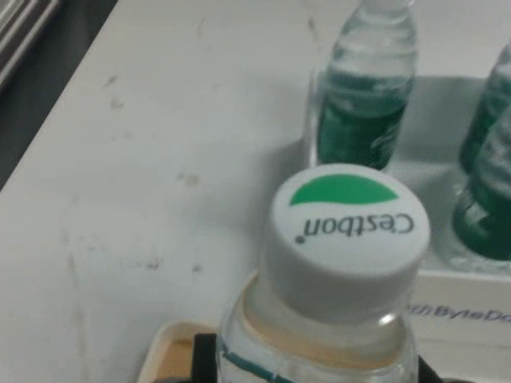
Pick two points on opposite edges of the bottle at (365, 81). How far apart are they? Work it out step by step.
True size ≈ 5.9 cm
Opposite edges: (325, 76), (410, 87)
Apparent size = √((410 − 325)² + (87 − 76)²) = 86 px
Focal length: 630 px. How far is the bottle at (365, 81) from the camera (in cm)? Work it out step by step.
Depth = focal length × true size ÷ apparent size = 630 × 5.9 ÷ 86 = 43.2 cm
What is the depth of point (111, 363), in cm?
45.5
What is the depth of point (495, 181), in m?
0.405
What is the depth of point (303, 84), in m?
0.626
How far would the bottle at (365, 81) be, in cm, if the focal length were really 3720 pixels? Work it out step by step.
Depth = focal length × true size ÷ apparent size = 3720 × 5.9 ÷ 86 = 255.2 cm
